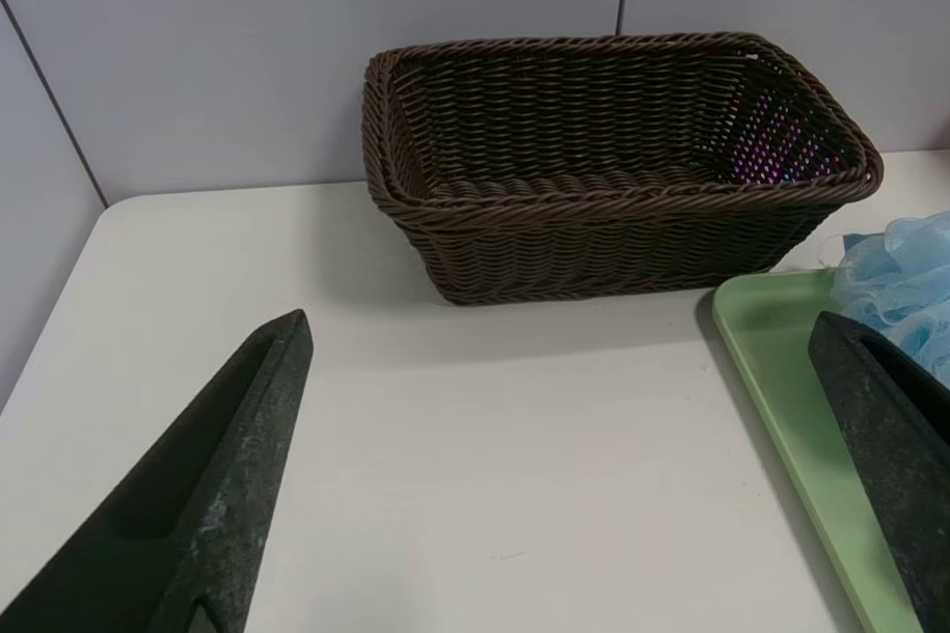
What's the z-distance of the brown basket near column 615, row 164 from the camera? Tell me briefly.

The camera is 53.7 centimetres from the brown basket near column 615, row 164.

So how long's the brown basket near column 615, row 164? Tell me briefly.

My estimate is 29.4 centimetres.

